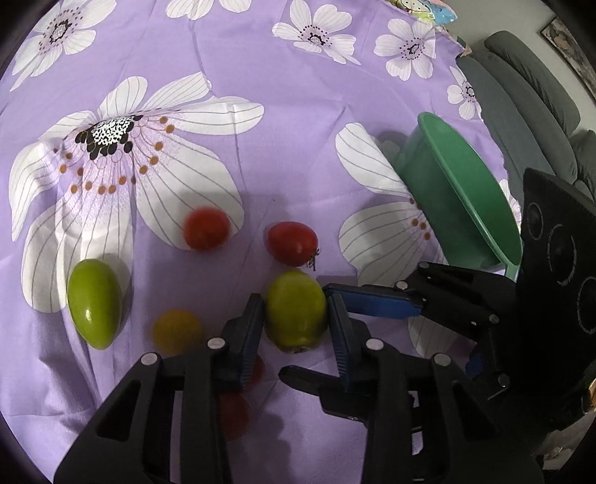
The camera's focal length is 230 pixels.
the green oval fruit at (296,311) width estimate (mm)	30
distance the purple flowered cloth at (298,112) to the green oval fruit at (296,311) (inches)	6.3
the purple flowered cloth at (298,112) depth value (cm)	17.3
